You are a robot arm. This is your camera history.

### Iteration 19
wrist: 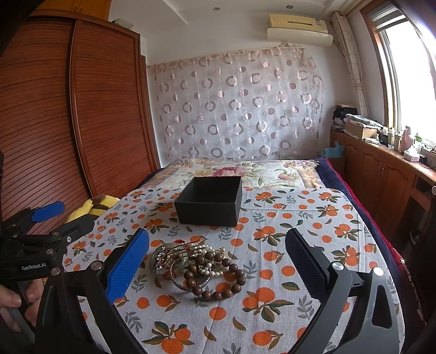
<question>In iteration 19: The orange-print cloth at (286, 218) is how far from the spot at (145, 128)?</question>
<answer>~1.39 meters</answer>
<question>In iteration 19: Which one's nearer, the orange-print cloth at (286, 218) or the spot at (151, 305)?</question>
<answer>the spot at (151, 305)</answer>

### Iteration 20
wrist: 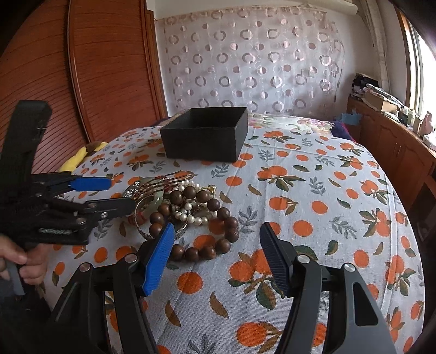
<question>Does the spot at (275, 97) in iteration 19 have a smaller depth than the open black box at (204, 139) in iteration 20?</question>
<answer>no</answer>
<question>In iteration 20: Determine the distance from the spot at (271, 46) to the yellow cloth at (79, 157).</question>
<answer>~2.08 meters</answer>
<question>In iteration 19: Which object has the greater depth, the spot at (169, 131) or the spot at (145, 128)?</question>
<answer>the spot at (169, 131)</answer>
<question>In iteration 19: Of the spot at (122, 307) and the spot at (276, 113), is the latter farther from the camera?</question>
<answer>yes</answer>
